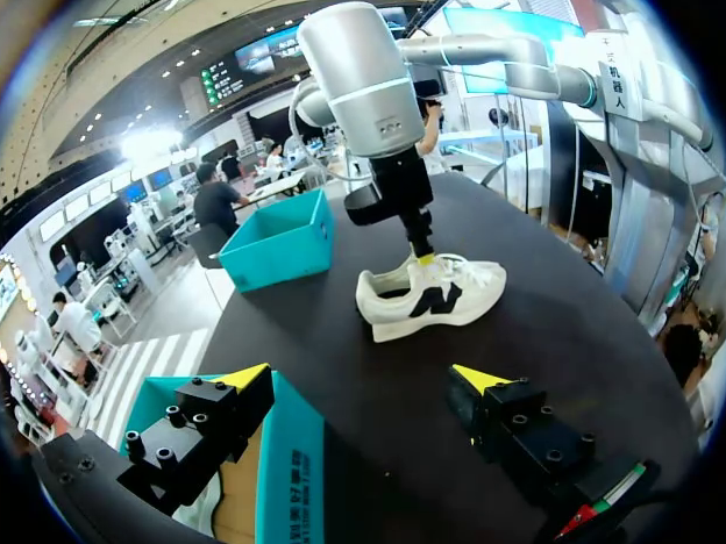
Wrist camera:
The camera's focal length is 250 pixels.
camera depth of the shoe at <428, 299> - 15.3 inches
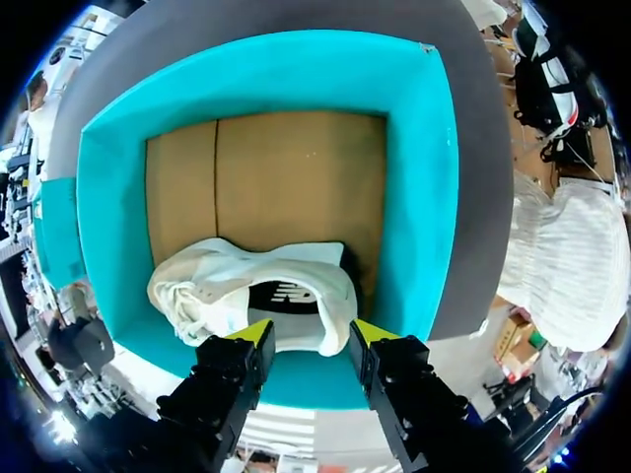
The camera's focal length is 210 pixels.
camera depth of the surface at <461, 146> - 8.2 inches
